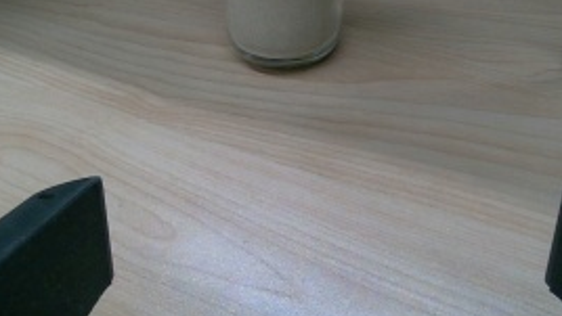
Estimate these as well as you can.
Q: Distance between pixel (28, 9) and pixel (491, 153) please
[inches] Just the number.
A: 12.2
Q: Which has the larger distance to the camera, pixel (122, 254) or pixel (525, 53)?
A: pixel (525, 53)
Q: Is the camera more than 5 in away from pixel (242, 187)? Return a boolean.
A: true
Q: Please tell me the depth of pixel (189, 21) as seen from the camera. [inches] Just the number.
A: 11.2
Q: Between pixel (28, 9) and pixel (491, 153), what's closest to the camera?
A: pixel (491, 153)
